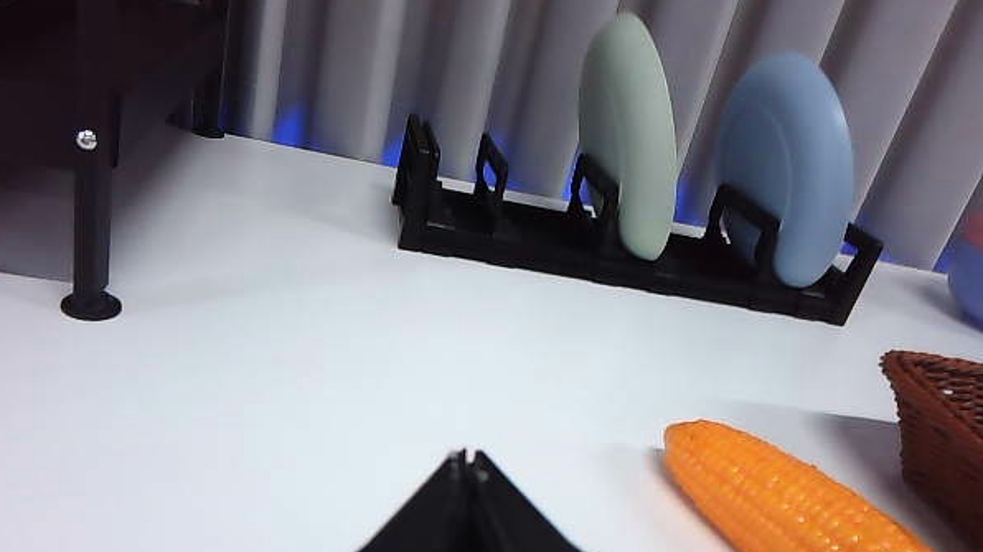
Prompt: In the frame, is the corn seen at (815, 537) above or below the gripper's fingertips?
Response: Below

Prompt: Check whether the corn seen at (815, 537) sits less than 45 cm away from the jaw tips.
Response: Yes

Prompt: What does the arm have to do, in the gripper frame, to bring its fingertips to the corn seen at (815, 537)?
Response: Right 14.0 cm, then down 11.5 cm, then forward 14.0 cm

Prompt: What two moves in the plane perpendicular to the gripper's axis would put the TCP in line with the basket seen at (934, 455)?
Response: Right 25.3 cm, then down 13.8 cm

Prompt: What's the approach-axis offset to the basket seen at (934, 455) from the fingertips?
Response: 24.3 cm

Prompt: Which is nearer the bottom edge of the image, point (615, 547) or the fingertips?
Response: Point (615, 547)

